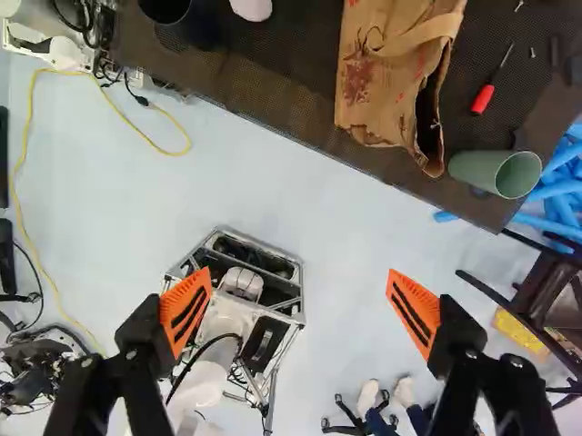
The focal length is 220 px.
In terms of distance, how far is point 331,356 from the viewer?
5.436 ft

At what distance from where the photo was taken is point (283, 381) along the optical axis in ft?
5.652

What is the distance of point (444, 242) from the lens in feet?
4.578

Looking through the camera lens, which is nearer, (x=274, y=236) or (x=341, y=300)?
(x=274, y=236)

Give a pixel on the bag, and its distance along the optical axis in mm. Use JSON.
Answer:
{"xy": [396, 78], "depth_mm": 345}

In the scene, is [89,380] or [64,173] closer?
[89,380]

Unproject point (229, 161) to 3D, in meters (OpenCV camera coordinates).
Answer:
(-0.378, -0.353, 1.185)

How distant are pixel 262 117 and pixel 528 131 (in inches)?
26.06

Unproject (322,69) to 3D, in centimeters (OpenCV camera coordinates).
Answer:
(5.3, -35.2, 48.5)

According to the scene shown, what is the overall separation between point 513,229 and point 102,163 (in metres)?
2.473

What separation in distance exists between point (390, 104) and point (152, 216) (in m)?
1.394

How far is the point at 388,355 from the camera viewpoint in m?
1.709

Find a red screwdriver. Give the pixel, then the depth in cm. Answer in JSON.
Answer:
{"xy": [487, 91], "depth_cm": 47.7}

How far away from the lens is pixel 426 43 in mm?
247

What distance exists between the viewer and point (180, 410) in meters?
0.521

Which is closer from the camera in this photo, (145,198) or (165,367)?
(165,367)

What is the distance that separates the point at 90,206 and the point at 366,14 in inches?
63.13

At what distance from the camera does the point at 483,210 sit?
1.971 feet

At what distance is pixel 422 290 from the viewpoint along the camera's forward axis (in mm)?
146
